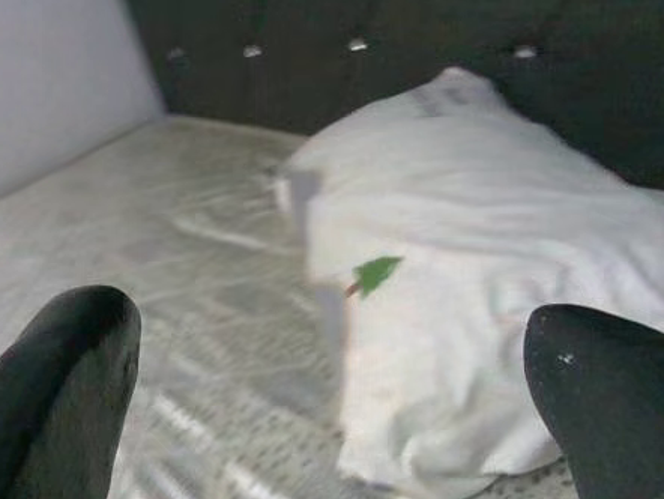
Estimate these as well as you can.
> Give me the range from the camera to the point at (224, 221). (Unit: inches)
The point at (224, 221) sits about 36.5 inches away.
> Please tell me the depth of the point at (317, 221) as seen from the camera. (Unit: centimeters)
Estimated at 62.4 centimeters.
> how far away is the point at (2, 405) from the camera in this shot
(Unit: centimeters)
The camera is 6.4 centimeters from the point at (2, 405).
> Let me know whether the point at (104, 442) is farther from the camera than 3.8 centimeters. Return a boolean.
True
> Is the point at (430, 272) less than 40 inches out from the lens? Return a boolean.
True
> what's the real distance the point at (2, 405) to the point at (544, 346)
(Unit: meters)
Roughly 0.076 meters in a straight line.
